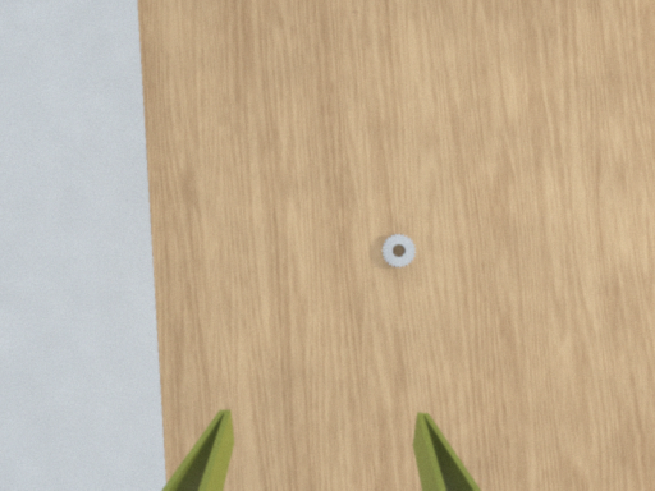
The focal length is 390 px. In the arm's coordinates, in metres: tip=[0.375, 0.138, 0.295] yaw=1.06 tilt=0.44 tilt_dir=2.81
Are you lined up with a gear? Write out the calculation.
Gear: pixel (407, 249)
Where the gripper would land: (348, 312)
Offset right in the image ≈ 0.049 m
Offset up in the image ≈ 0.055 m
Image right, in the arm's axes = (cos(yaw), sin(yaw)) = (cos(1.06), sin(1.06)) = (0.489, 0.872)
Image up, in the arm's axes = (-sin(yaw), cos(yaw)) = (-0.872, 0.489)
Move = offset right × image right + offset up × image up = 0.049 × (0.489, 0.872) + 0.055 × (-0.872, 0.489) = (-0.024, 0.070) m
Target = tip + move = (0.375, 0.138) + (-0.024, 0.070) = (0.351, 0.208) m
Distance to move = √((-0.024)² + 0.070²) = 0.074 m
Lined up (within 0.02 m)? 0.074 ≥ 0.02, so no
